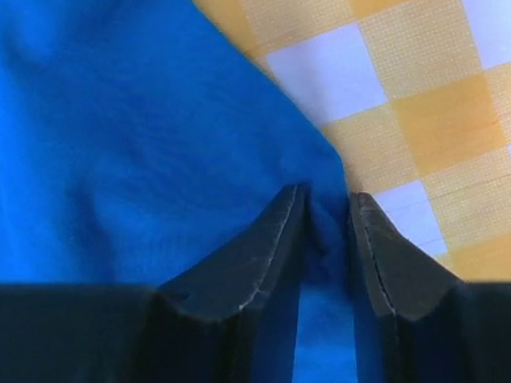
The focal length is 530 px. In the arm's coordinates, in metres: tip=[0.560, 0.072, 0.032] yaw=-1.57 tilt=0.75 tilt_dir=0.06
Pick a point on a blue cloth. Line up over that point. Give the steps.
Blue cloth: pixel (78, 89)
Going straight down, the gripper lands at: (324, 203)
Error right in the picture ≈ -0.062 m
Error up in the picture ≈ 0.032 m
Picture right, in the arm's axes = (cos(yaw), sin(yaw)) = (cos(-1.57), sin(-1.57)) = (0.001, -1.000)
Picture up, in the arm's axes = (-sin(yaw), cos(yaw)) = (1.000, 0.001)
Move = error right × picture right + error up × picture up = -0.062 × (0.001, -1.000) + 0.032 × (1.000, 0.001) = (0.032, 0.062) m
New position = tip + move = (0.560, 0.072) + (0.032, 0.062) = (0.592, 0.134) m
Length of the move = √(0.032² + 0.062²) = 0.070 m
Lined up before moving (within 0.02 m)? 0.070 ≥ 0.02, so no
